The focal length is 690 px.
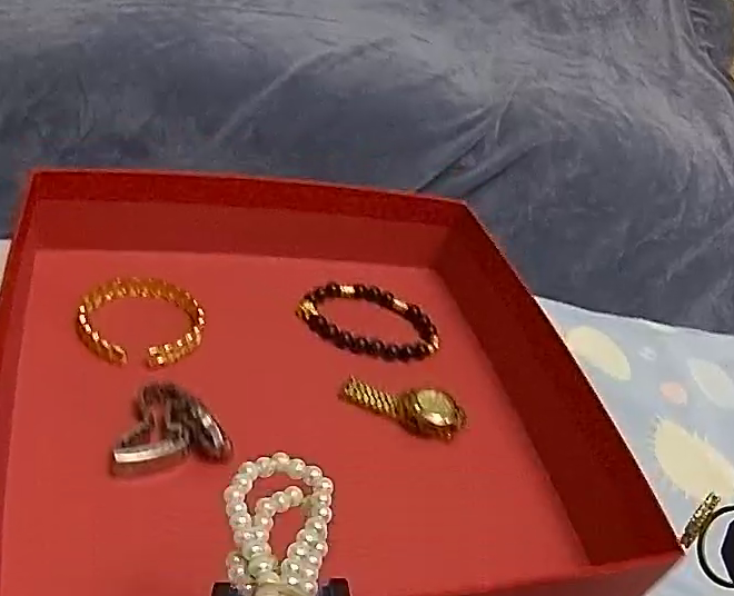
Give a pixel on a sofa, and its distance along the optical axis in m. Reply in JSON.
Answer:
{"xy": [171, 23], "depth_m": 0.720}

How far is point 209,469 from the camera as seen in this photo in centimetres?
25.4

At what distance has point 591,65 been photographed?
1064mm

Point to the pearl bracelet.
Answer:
[277,535]

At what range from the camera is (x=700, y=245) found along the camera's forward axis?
3.241ft

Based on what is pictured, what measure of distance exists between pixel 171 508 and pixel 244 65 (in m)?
0.601

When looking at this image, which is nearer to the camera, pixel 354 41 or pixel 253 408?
pixel 253 408

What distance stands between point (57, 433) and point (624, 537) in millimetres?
230

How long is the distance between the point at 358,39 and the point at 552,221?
0.339 m

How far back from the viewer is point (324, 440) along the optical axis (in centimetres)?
28.5

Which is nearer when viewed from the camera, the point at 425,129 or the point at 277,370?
the point at 277,370

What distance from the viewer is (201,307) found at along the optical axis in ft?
1.086

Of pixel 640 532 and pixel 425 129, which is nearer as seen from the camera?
pixel 640 532

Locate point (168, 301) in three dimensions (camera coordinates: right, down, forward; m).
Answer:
(-0.096, 0.000, 0.327)

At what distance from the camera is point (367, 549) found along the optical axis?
9.68 inches

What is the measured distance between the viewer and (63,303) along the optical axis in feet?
1.006

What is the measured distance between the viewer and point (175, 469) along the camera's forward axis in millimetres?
249

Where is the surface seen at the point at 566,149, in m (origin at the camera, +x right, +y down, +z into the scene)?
(0.264, -0.203, 0.877)

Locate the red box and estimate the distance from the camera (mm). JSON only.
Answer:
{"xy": [394, 523], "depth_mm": 260}

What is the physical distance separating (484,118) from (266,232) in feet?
1.782
